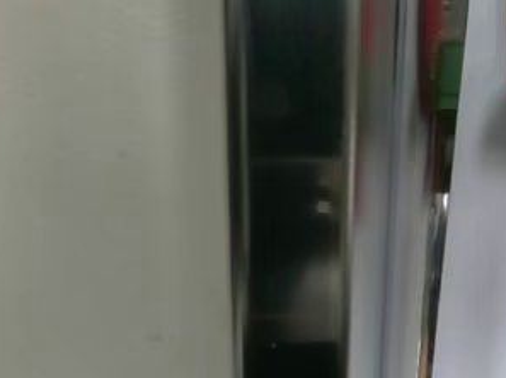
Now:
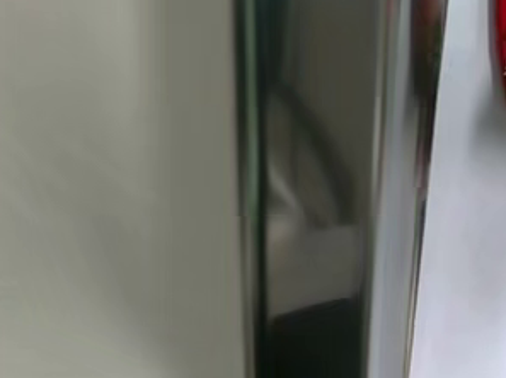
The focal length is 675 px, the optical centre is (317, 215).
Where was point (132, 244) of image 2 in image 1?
out of view
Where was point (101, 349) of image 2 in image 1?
out of view
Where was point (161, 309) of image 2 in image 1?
out of view
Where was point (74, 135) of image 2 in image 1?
out of view
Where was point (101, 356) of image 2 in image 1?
out of view
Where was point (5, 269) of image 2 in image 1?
out of view
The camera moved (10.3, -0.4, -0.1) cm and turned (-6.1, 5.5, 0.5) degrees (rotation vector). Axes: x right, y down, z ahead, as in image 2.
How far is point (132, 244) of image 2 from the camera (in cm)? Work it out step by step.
Match in image 1: out of view, so can't triangulate
Estimated depth ≈ 10.4 cm
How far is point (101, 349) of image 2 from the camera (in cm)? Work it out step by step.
Match in image 1: out of view, so can't triangulate
Estimated depth ≈ 11.1 cm
